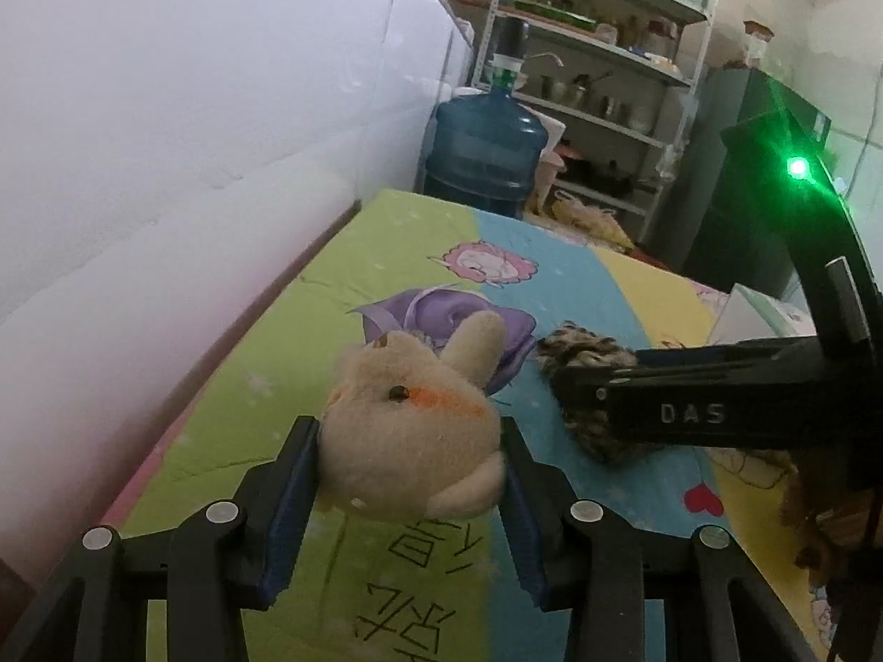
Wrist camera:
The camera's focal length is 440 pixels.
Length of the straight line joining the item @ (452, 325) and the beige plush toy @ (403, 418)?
1.8 inches
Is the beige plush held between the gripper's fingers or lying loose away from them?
It is held between the gripper's fingers.
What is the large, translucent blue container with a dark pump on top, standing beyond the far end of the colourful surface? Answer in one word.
Jug
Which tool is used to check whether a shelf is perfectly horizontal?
A spirit level
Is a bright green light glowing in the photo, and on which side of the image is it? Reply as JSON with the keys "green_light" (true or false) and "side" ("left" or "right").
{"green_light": true, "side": "right"}
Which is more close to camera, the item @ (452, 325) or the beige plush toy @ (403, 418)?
the beige plush toy
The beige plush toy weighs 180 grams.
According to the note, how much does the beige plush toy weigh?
The beige plush toy weighs 180 grams.
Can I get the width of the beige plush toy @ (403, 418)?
1.7 inches
